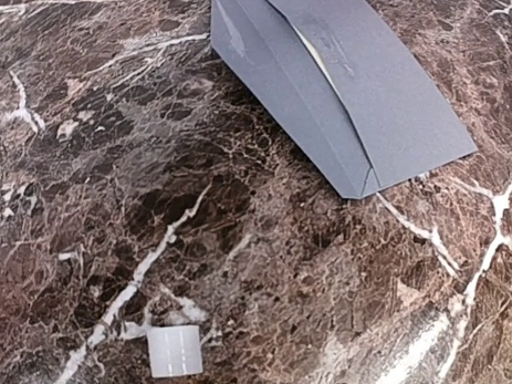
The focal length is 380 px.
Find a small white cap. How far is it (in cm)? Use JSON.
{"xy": [173, 345], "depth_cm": 15.5}
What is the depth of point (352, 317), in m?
0.18
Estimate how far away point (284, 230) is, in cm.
20.0
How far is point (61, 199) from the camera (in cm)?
20.6
